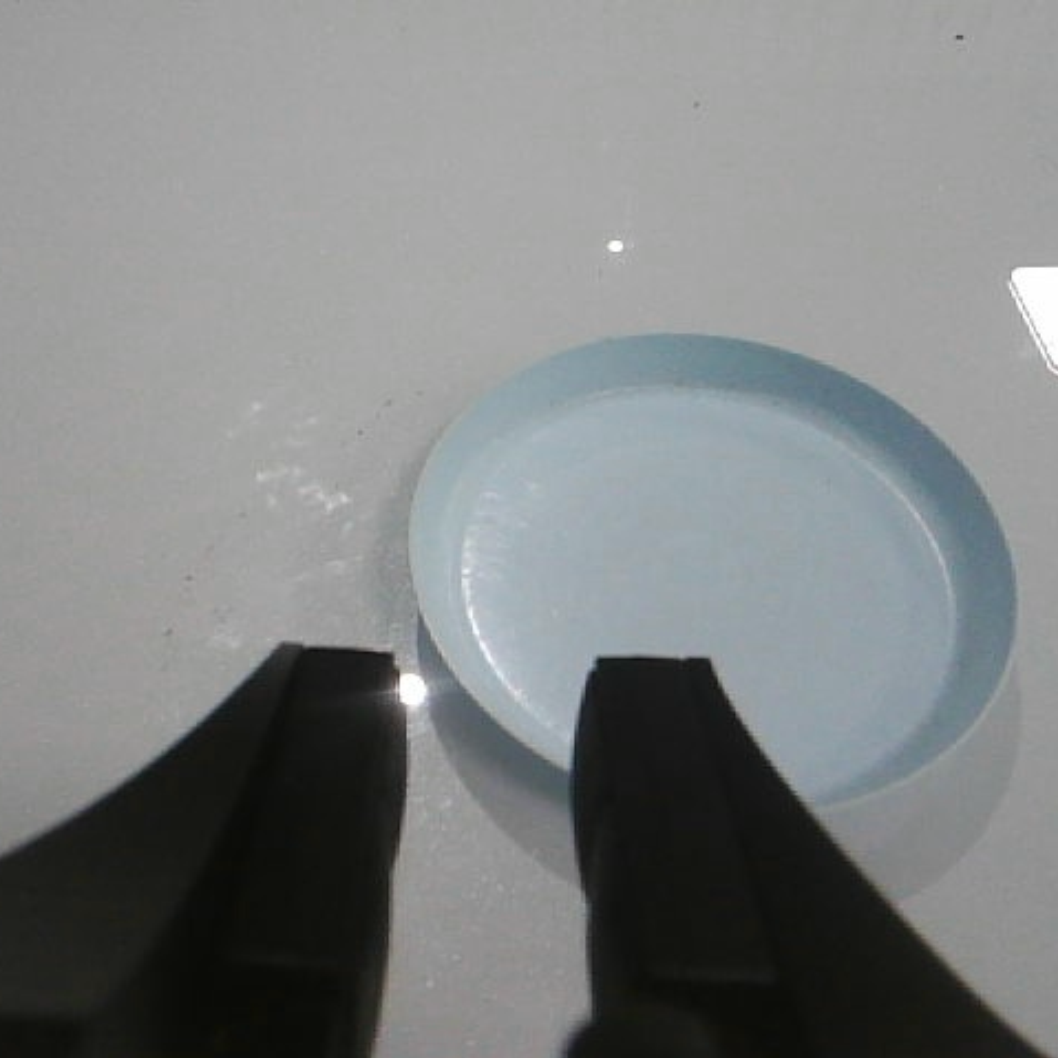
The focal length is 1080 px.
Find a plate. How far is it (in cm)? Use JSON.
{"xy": [652, 495], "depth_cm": 37.7}
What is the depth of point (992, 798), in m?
0.302
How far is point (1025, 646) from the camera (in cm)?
33.5
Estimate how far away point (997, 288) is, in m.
0.452
